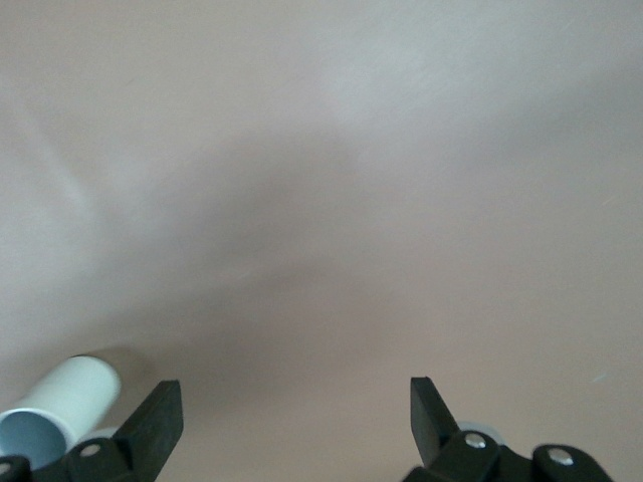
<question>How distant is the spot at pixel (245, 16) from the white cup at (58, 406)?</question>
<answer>42.1 cm</answer>
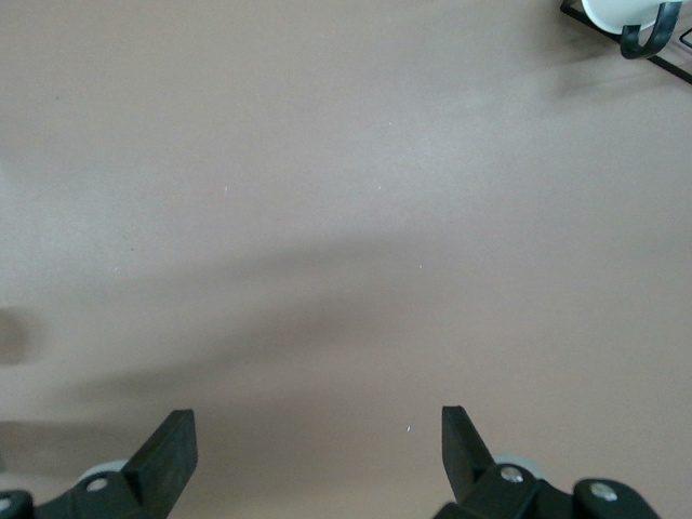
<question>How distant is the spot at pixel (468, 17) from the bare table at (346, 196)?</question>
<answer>25.0 cm</answer>
